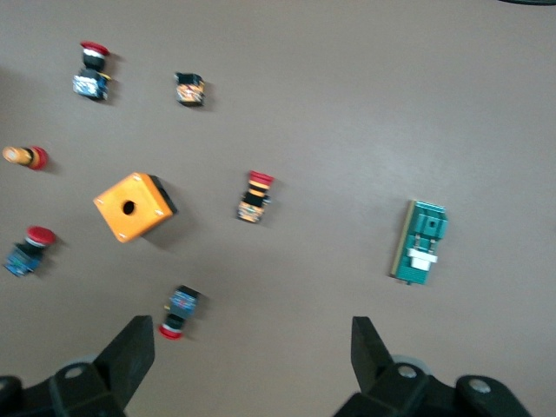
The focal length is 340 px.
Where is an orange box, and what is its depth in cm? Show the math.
Location: (135, 204)
Edge pixels: (120, 181), (149, 229)
Size in pixels = sqrt((149 - 120)^2 + (229 - 181)^2) = 56 px
Real size: about 7.8 cm
Depth = focal length * real size / size in pixels = 340 * 7.8 / 56 = 47.4 cm
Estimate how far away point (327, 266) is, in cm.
52.8
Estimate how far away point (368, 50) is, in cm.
50.5
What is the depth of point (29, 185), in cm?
54.8
